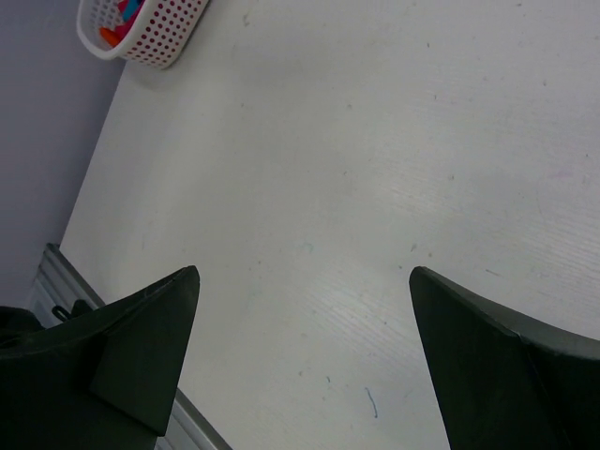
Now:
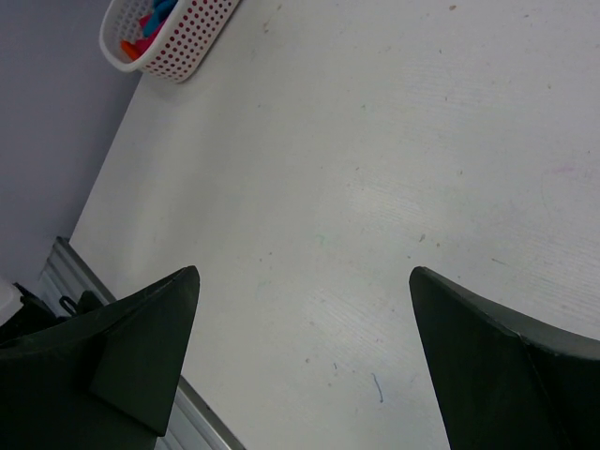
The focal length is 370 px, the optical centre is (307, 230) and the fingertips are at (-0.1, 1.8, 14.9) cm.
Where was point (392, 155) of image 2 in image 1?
[380, 158]
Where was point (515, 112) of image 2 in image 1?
[508, 112]
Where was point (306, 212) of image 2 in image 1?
[293, 219]
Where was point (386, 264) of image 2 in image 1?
[377, 275]
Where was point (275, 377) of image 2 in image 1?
[268, 389]
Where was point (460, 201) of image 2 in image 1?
[452, 208]
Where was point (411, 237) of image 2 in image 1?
[402, 247]
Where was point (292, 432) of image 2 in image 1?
[287, 445]
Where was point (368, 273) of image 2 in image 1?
[359, 284]
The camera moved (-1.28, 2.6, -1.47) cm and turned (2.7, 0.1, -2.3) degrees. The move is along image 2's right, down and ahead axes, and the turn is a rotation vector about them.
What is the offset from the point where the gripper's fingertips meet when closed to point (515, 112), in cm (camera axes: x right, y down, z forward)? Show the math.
In image 1: (508, 112)
Lens distortion: small
With the camera's turn undone = (508, 112) rotated by (-2.7, -0.1, 2.3) degrees = (509, 139)
Parallax in y = 139 − 112 = 27 px
Pixels from centre = 139 − 230 = -91 px
Depth = (focal length × move down − pixels from centre × move ahead) / parallax = (370 × 2.6 − (-91) × (-1.47)) / 27 = (962 − 133.77) / 27 = 828.23 / 27 = 30.7 cm
Right of the camera ≈ 17.5 cm
Down from the camera ≈ -9.9 cm
Offset = (right, down, depth) − fingertips = (17.5, -9.9, 30.7) − (-0.1, 1.8, 14.9) = (17.6, -11.7, 15.8) cm
If I closed now, would that point be between the fingertips? no
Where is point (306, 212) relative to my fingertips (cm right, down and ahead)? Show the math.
In image 1: (293, 219)
Lens distortion: small
With the camera's turn undone = (293, 219) rotated by (-2.7, -0.1, 2.3) degrees = (292, 236)
Parallax in y = 236 − 212 = 24 px
Pixels from centre = 236 − 230 = 6 px
Depth = (focal length × move down − pixels from centre × move ahead) / parallax = (370 × 2.6 − 6 × (-1.47)) / 24 = (962 − (-8.82)) / 24 = 970.82 / 24 = 40.5 cm
Right of the camera = (x − centre x) × depth / focal length = (306 − 307) × 40.5 / 370 = -0.1 cm
Down from the camera = (y − centre y) × depth / focal length = (212 − 230) × 40.5 / 370 = -2.0 cm
Offset = (right, down, depth) − fingertips = (-0.1, -2.0, 40.5) − (-0.1, 1.8, 14.9) = (0.0, -3.8, 25.6) cm
If I closed now, would that point be between the fingertips? no
